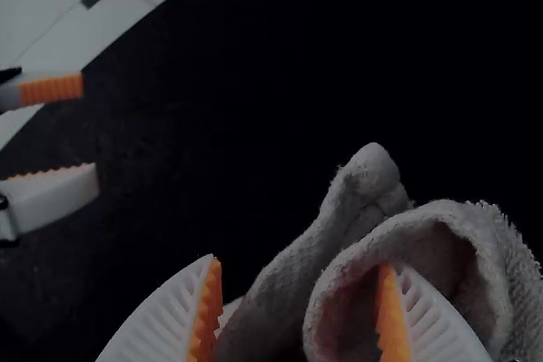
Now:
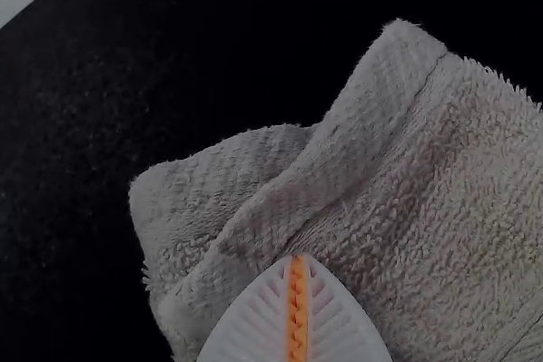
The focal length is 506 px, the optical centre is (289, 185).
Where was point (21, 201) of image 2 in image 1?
[88, 266]
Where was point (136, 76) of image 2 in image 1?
[162, 171]
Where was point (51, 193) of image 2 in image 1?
[112, 260]
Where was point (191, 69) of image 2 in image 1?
[201, 166]
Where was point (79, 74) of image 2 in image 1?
[116, 167]
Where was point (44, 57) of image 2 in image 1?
[82, 148]
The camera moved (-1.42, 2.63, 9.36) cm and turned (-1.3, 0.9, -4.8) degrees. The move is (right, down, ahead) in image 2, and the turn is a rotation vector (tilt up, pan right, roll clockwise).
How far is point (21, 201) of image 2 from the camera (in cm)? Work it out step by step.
Same point in image 1: (88, 266)
Lens distortion: too large to triangulate
Depth by eye ≈ 19.4 cm
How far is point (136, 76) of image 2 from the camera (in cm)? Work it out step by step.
Same point in image 1: (162, 171)
Lens distortion: too large to triangulate
Depth by eye ≈ 21.3 cm
